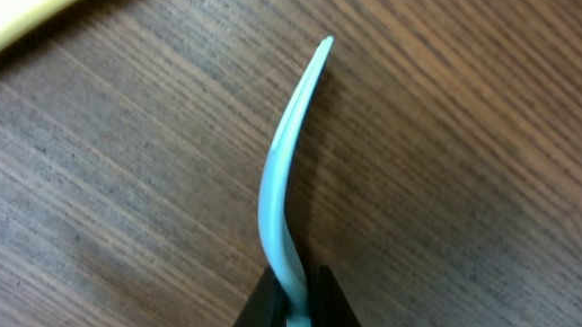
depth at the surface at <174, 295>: 10.1 cm
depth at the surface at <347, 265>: 9.9 cm
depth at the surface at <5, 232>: 10.0 cm
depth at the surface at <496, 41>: 9.0 cm
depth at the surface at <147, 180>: 9.7 cm
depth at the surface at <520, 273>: 9.8 cm
